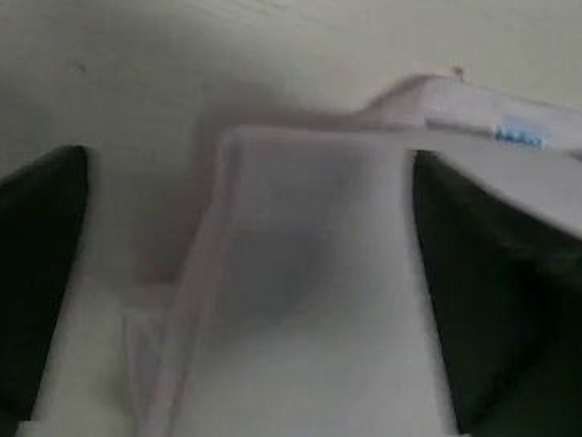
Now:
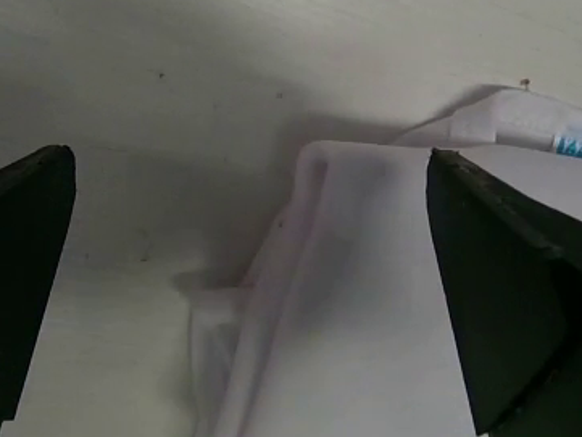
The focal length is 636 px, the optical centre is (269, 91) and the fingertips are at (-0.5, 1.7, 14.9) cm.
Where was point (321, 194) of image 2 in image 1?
[238, 182]
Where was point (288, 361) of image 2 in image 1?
[210, 356]
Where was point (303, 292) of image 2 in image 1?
[225, 288]
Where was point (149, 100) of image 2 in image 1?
[73, 94]
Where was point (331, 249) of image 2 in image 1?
[249, 238]
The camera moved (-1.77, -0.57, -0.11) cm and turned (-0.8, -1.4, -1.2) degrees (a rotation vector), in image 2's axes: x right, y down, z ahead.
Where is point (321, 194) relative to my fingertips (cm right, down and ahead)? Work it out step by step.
Same point in image 1: (238, 182)
Lens distortion: small
Without the rotation = (238, 182) rotated by (0.8, 1.4, 1.2) degrees = (252, 172)
Shift in x = 252 - 321 = -69 px
Pixels from centre = 252 - 269 = -17 px
Depth = (focal length * move right - pixels from centre * move ahead) / shift = (636 * (-1.77) - (-17) * (-0.11)) / (-69) = (-1125.72 - 1.87) / (-69) = -1127.59 / (-69) = 16.3 cm
Right of the camera = (x - centre x) * depth / focal length = (321 - 269) * 16.3 / 636 = 1.3 cm
Down from the camera = (y - centre y) * depth / focal length = (194 - 91) * 16.3 / 636 = 2.6 cm
Offset = (right, down, depth) - fingertips = (1.3, 2.6, 16.3) - (-0.5, 1.7, 14.9) = (1.8, 0.9, 1.4) cm
If I closed now, would that point be between the fingertips? maybe
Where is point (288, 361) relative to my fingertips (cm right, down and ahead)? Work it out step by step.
Same point in image 1: (210, 356)
Lens distortion: small
Without the rotation = (210, 356) rotated by (0.8, 1.4, 1.2) degrees = (221, 344)
Shift in x = 221 - 288 = -67 px
Pixels from centre = 221 - 269 = -48 px
Depth = (focal length * move right - pixels from centre * move ahead) / shift = (636 * (-1.77) - (-48) * (-0.11)) / (-67) = (-1125.72 - 5.28) / (-67) = -1131 / (-67) = 16.9 cm
Right of the camera = (x - centre x) * depth / focal length = (288 - 269) * 16.9 / 636 = 0.5 cm
Down from the camera = (y - centre y) * depth / focal length = (361 - 91) * 16.9 / 636 = 7.2 cm
Offset = (right, down, depth) - fingertips = (0.5, 7.2, 16.9) - (-0.5, 1.7, 14.9) = (1.0, 5.5, 2.0) cm
If I closed now, would that point be between the fingertips? no
